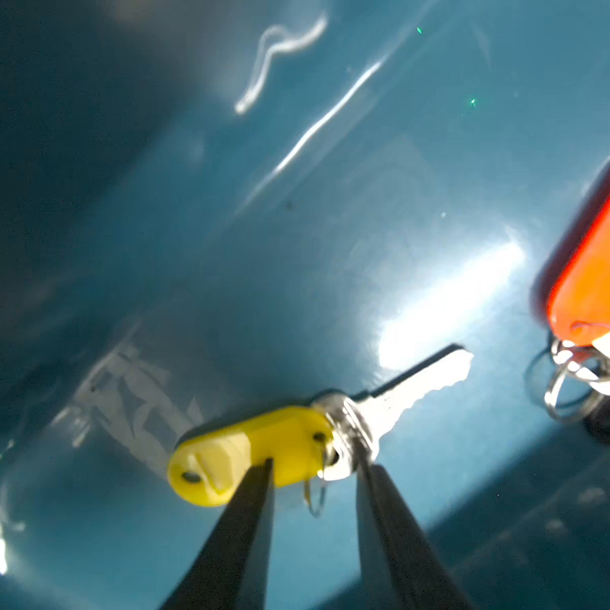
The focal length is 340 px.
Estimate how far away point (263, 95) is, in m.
0.07
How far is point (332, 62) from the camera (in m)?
0.07
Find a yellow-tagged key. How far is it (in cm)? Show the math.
Position in the image: (288, 435)
Edge pixels: (168, 481), (332, 432)
Apparent size = √((332 − 168)² + (481 − 432)²) = 171 px
Physical size ≈ 4.8 cm
Depth = focal length × physical size ÷ apparent size = 340 × 4.8 ÷ 171 = 9.5 cm
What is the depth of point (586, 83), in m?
0.08
